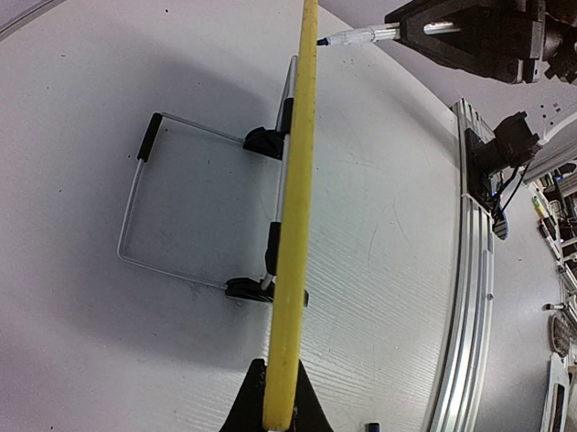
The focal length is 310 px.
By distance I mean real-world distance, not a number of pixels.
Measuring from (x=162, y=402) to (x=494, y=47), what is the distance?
1.186 feet

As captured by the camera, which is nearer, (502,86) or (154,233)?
(154,233)

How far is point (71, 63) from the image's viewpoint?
0.881ft

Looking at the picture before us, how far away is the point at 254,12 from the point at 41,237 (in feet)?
1.52

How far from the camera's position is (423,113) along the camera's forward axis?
0.55 m

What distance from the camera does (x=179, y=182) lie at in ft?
0.92

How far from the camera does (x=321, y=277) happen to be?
312 millimetres

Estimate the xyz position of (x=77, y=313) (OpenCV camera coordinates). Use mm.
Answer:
(-166, 78, 199)

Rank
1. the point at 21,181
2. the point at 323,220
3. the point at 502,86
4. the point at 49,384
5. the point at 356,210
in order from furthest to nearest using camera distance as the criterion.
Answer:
1. the point at 502,86
2. the point at 356,210
3. the point at 323,220
4. the point at 21,181
5. the point at 49,384

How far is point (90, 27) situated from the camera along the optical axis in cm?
29.6

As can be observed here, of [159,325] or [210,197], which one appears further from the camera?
[210,197]

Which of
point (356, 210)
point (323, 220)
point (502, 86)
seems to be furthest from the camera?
point (502, 86)

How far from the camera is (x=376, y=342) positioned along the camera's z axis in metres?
0.31

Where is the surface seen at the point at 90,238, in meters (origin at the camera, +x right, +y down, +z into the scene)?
(-0.165, 0.020, 0.225)

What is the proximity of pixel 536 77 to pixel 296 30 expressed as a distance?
0.42 m

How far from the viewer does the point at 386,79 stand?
1.773ft

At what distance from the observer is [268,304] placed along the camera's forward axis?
275 millimetres

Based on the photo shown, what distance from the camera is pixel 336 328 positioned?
298 mm

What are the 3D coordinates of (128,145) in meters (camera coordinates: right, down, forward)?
(-0.155, -0.068, 0.270)

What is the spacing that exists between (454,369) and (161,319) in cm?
36.0

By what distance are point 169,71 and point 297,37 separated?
24.5cm

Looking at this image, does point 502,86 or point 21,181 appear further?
point 502,86

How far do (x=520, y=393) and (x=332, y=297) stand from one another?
1.521ft
